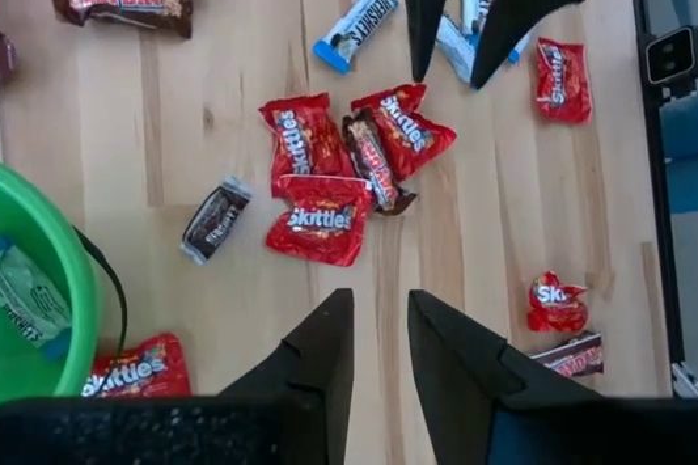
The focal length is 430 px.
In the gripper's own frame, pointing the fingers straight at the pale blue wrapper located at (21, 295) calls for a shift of 0.22 m left and 0.08 m down.
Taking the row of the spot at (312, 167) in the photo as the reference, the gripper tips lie below it.
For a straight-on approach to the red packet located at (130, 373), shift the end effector 0.16 m left and 0.14 m down.
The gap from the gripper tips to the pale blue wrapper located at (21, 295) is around 0.28 m.
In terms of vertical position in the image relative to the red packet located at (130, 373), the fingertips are further up.
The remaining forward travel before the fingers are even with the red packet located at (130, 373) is 0.15 m.
